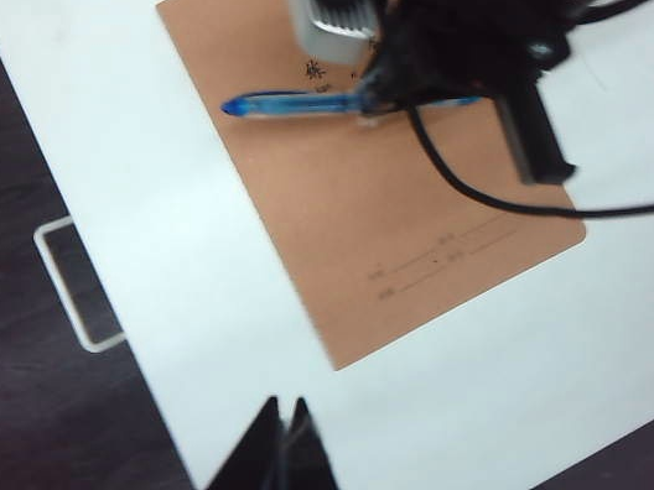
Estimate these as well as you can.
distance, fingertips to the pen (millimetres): 224
